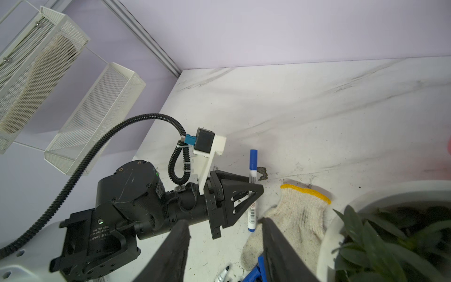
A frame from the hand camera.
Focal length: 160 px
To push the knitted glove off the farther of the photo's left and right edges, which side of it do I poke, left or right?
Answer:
right
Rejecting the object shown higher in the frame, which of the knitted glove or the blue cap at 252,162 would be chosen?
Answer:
the knitted glove
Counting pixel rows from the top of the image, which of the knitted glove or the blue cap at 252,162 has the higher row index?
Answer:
the knitted glove
